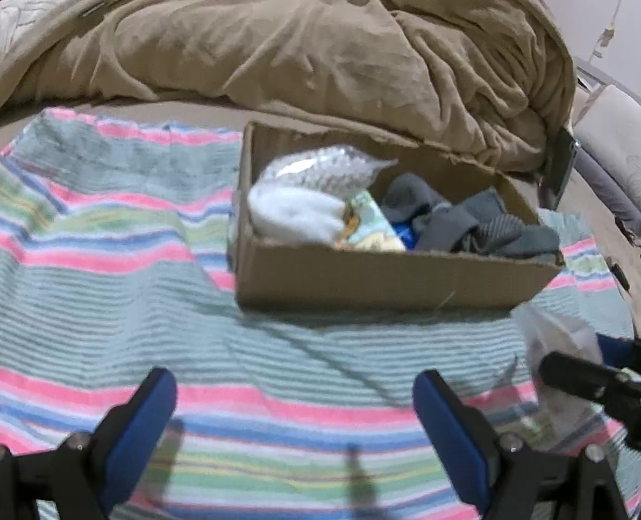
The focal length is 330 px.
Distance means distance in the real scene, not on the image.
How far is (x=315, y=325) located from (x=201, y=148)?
20.8 centimetres

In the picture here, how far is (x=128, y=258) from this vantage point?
202mm

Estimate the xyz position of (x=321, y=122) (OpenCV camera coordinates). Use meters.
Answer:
(0.004, -0.206, 0.462)

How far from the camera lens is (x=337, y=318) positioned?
0.669ft

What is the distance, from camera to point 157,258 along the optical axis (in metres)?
0.195

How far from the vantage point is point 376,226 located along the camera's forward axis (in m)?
0.219

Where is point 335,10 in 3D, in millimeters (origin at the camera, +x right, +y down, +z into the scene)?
(36, -416, 432)

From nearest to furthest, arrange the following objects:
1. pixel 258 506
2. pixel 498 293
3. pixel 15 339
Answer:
pixel 258 506, pixel 15 339, pixel 498 293

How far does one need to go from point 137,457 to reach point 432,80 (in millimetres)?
578

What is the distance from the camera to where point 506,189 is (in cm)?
29.3

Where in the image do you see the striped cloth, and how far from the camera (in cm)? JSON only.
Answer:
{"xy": [79, 288], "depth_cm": 17.8}

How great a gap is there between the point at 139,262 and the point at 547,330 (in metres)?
0.255

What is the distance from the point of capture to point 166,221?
220 mm

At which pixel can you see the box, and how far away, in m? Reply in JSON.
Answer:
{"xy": [380, 283], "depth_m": 0.190}

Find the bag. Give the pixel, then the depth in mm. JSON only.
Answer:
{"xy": [558, 337], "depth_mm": 142}

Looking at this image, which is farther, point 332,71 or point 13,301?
point 332,71

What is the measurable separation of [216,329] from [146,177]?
183 mm

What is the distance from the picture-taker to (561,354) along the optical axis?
130 mm

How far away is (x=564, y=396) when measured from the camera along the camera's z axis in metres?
0.131

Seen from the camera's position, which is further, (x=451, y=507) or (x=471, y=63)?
(x=471, y=63)

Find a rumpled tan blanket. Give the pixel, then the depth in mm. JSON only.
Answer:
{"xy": [268, 30], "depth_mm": 377}
